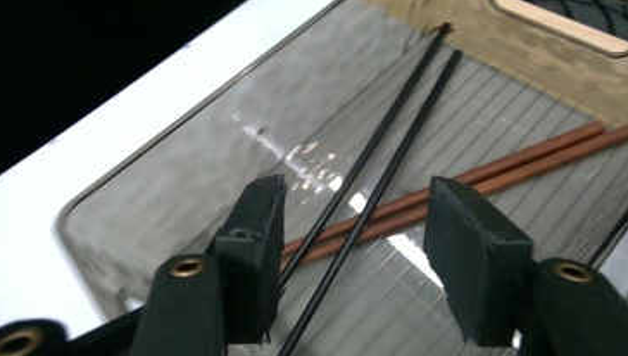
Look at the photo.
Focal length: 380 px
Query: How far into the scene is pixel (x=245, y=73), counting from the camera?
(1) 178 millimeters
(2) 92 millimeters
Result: 1
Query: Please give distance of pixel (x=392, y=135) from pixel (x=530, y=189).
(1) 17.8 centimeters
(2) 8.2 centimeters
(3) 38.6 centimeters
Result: 2
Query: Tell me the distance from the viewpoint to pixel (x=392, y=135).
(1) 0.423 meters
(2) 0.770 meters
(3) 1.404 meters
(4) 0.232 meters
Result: 4
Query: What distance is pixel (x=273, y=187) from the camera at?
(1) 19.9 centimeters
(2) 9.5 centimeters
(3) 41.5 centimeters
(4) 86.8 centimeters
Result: 2
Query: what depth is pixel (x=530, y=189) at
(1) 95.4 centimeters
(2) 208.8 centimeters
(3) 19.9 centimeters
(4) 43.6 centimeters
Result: 3
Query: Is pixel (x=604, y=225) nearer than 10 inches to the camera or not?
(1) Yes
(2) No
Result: 1
